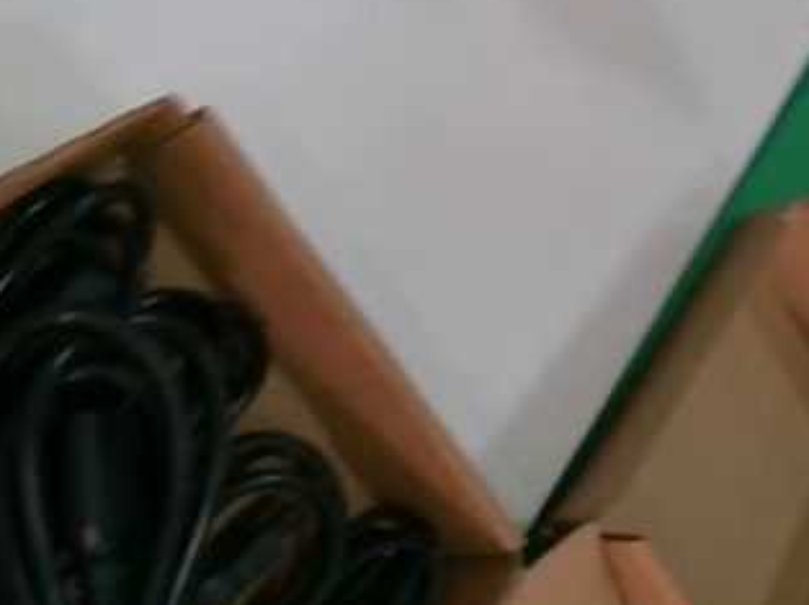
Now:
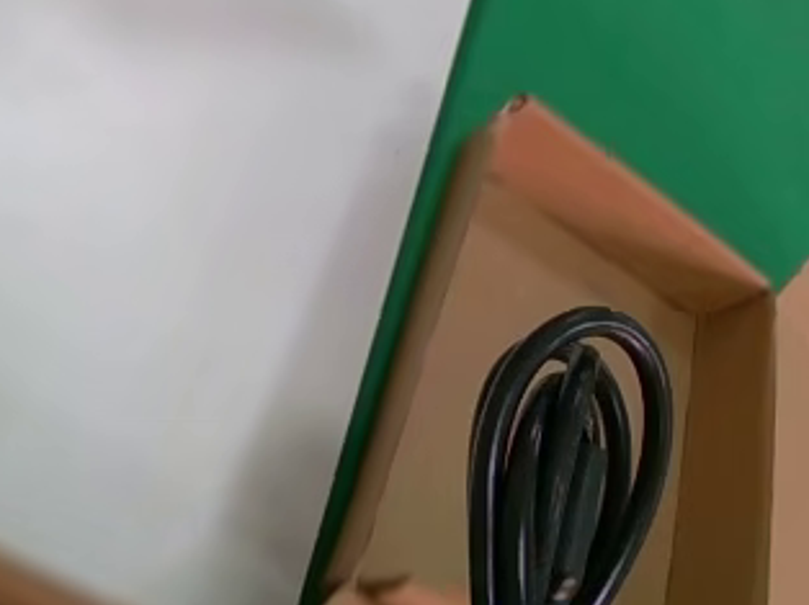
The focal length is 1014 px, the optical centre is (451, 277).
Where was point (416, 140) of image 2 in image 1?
[710, 201]
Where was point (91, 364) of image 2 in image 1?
[446, 271]
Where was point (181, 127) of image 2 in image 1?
[554, 116]
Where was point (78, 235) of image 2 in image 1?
[465, 169]
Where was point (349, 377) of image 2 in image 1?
[611, 368]
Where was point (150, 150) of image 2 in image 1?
[529, 125]
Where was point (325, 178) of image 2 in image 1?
[639, 202]
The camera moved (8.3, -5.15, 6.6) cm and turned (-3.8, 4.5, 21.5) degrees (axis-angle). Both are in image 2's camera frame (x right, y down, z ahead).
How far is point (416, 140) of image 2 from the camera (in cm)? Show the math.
Same point in image 1: (710, 201)
Lens distortion: small
Corrected for the turn = (710, 201) rotated by (3.8, -4.5, -21.5) degrees = (573, 61)
Shift in x = 573 - 416 = 157 px
Pixels from centre = 573 - 451 = 122 px
Depth = (focal length * move right - pixels from centre * move ahead) / shift = (1014 * 8.3 - 122 * 6.6) / 157 = (8416.2 - 805.2) / 157 = 7611 / 157 = 48.5 cm
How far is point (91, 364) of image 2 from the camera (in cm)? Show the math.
Same point in image 1: (446, 271)
Lens distortion: small
Corrected for the turn = (446, 271) rotated by (3.8, -4.5, -21.5) degrees = (353, 222)
Shift in x = 353 - 91 = 262 px
Pixels from centre = 353 - 451 = -98 px
Depth = (focal length * move right - pixels from centre * move ahead) / shift = (1014 * 8.3 - (-98) * 6.6) / 262 = (8416.2 - (-646.8)) / 262 = 9063 / 262 = 34.6 cm
